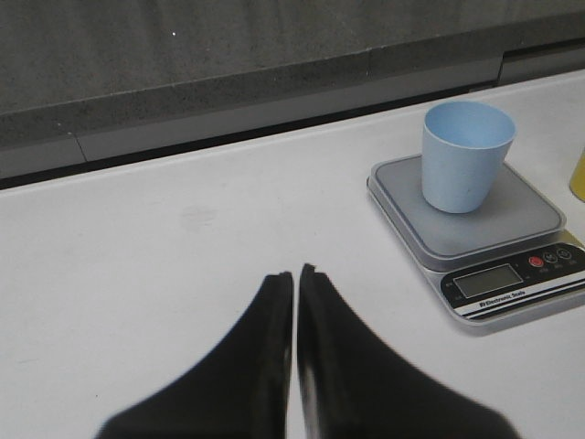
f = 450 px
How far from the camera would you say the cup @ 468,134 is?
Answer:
41.8 cm from the camera.
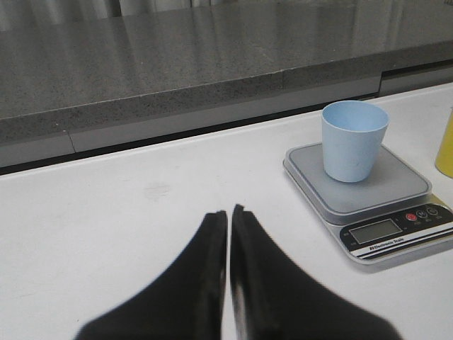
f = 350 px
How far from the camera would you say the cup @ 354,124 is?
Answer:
44.4 cm from the camera.
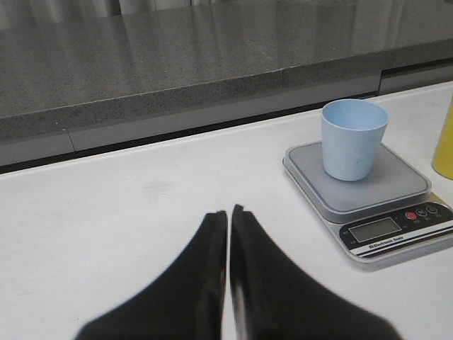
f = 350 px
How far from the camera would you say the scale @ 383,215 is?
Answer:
40.8 cm from the camera.
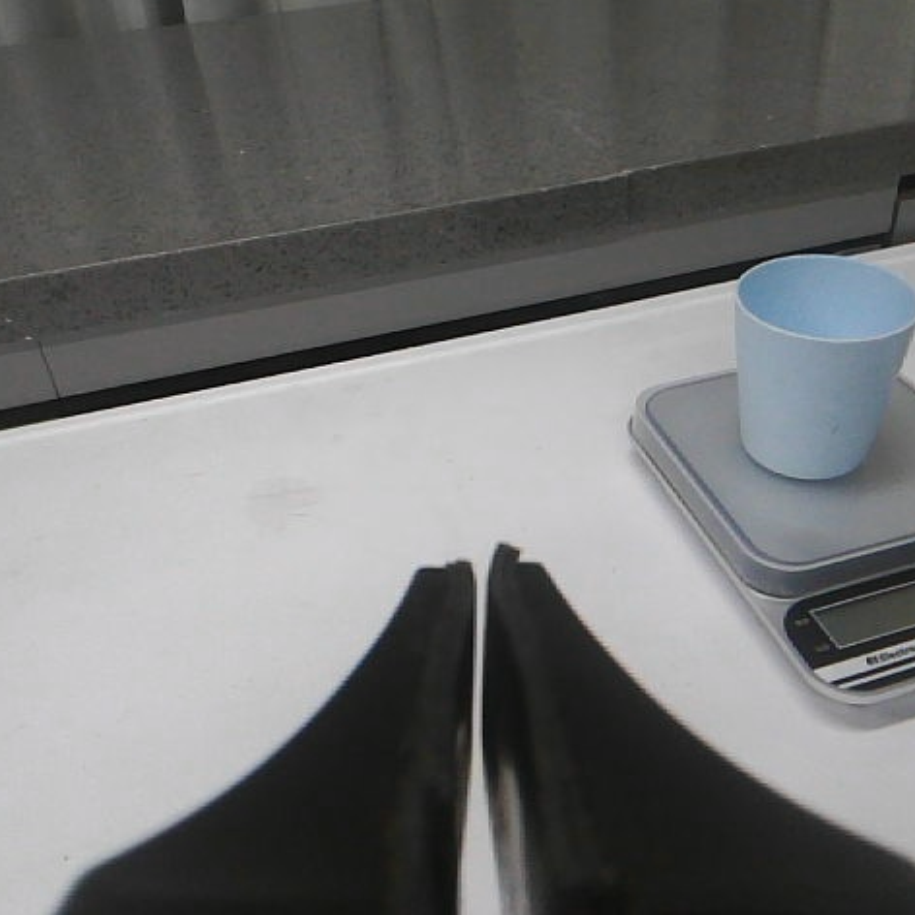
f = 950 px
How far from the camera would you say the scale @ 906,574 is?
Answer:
40.8 cm from the camera.
